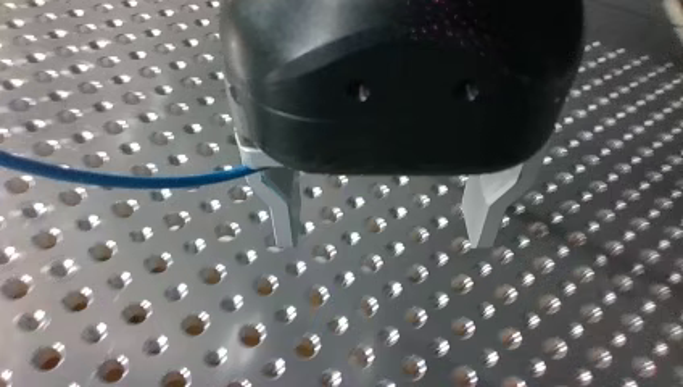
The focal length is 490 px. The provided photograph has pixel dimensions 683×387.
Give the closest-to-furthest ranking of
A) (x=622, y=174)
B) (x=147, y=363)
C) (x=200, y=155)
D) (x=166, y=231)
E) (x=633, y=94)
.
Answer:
(x=147, y=363) < (x=166, y=231) < (x=200, y=155) < (x=622, y=174) < (x=633, y=94)

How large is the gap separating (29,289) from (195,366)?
0.208 ft

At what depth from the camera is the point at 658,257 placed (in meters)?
0.24

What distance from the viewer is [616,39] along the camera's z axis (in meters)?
0.38

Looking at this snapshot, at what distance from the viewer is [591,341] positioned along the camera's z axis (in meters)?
0.21

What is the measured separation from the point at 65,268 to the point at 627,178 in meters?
0.28

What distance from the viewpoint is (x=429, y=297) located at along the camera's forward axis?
7.90 inches

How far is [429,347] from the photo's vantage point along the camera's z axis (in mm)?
187

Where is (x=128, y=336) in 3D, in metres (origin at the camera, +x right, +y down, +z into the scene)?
(-0.073, 0.043, 0.165)

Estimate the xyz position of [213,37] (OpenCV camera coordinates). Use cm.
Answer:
(-7.4, -9.4, 27.1)

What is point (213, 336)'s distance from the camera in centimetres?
17.1

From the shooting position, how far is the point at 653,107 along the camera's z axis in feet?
1.08

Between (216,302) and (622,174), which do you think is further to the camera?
(622,174)

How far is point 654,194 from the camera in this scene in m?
0.27

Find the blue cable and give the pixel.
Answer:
(121,178)

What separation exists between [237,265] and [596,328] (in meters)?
0.15

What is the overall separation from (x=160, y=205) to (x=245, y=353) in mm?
70

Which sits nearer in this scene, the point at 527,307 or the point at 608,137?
the point at 527,307
